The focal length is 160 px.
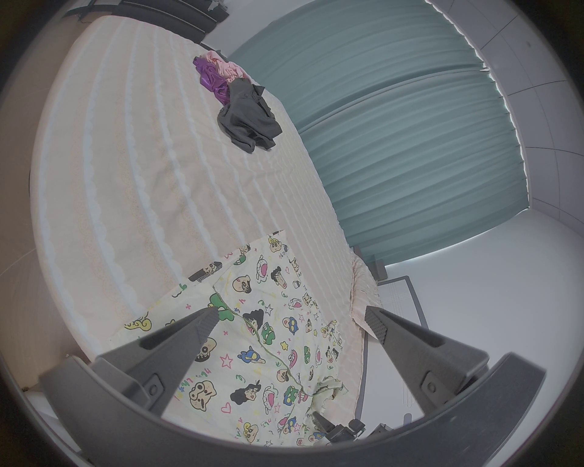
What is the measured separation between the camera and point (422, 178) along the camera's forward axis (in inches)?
46.25

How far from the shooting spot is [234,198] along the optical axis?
34.9cm

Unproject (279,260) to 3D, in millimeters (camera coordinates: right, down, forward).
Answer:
(-31, 72, 414)

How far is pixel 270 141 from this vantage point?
540mm

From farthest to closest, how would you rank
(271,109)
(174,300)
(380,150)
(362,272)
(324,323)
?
(380,150) → (362,272) → (271,109) → (324,323) → (174,300)

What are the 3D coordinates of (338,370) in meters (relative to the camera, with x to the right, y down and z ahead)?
(0.186, 0.540, 0.483)

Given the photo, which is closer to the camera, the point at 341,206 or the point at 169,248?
the point at 169,248

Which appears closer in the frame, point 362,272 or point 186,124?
point 186,124

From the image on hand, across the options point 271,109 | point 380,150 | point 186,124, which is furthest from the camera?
point 380,150

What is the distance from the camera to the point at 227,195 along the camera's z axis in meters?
0.331

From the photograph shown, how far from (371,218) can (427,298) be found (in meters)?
0.920

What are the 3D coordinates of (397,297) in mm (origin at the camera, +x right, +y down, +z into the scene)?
(899, 548, 1119)

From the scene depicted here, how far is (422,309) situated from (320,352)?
1012 millimetres

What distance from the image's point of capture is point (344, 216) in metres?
1.624

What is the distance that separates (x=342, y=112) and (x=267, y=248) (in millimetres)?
1542

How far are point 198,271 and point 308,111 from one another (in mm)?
1699

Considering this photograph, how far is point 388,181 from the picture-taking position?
1.323m

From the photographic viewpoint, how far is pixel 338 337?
1.813ft

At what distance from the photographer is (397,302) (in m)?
1.072

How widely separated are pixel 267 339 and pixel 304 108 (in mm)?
1792

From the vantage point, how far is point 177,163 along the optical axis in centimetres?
24.0

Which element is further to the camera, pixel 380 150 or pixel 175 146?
pixel 380 150

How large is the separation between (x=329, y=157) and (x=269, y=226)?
4.345 ft
